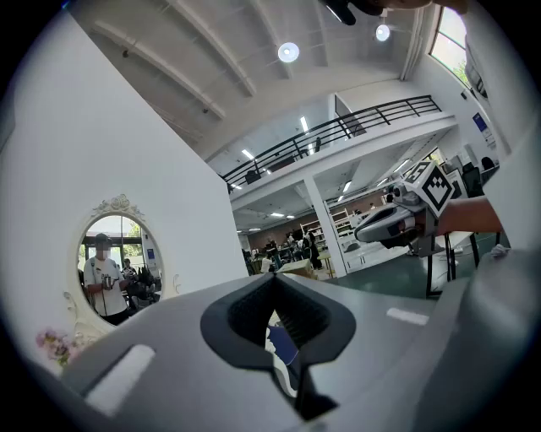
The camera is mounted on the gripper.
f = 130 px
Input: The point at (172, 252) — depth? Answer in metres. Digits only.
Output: 0.644
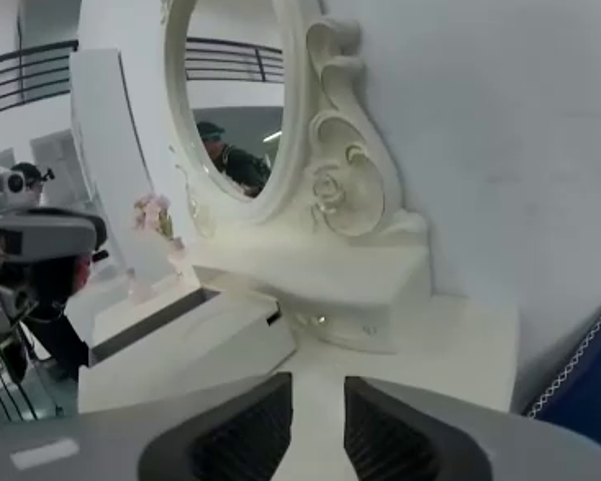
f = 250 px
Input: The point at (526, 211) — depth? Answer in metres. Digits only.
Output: 0.222
